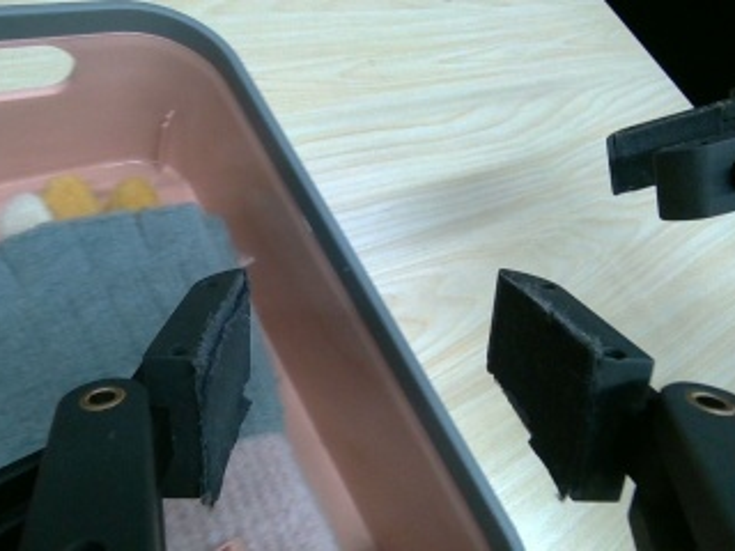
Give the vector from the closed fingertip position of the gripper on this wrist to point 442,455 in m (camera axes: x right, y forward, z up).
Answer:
(0.024, 0.054, -0.052)

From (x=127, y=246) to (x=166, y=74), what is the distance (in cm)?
8.6

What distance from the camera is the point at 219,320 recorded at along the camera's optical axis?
82 mm

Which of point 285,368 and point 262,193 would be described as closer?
point 262,193

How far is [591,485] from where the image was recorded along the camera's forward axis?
0.078 meters

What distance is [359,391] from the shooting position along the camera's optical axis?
195 millimetres

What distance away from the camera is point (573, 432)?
0.256 feet

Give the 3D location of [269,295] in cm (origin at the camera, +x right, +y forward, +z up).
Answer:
(-4.6, 23.2, -0.9)

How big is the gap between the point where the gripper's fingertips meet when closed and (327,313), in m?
0.084

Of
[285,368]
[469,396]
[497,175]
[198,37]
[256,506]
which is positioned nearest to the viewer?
[256,506]

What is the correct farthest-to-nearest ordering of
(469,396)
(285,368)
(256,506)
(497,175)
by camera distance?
(497,175) → (469,396) → (285,368) → (256,506)

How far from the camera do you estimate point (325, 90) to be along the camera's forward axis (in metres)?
0.341

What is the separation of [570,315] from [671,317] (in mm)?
355

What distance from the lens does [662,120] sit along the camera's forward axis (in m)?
0.196

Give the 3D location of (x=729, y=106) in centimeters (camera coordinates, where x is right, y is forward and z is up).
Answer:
(13.5, 19.6, 6.3)

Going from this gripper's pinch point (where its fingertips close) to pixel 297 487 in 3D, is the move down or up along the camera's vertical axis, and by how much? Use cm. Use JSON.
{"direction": "down", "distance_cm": 5.5}

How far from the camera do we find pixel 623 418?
0.075m

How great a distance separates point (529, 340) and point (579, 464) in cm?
2.2

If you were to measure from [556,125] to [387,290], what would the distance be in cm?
24.8

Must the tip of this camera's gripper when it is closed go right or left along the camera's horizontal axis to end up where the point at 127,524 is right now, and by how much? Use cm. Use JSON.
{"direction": "left", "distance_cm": 2.3}

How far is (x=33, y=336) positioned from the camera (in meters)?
0.146

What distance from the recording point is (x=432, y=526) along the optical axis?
0.604 feet

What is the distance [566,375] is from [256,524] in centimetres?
9.7

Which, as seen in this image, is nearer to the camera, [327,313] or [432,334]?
[327,313]

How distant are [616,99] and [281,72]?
339mm

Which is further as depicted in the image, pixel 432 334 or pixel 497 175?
pixel 497 175

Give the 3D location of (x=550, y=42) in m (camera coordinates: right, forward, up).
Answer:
(0.174, 0.492, 0.224)
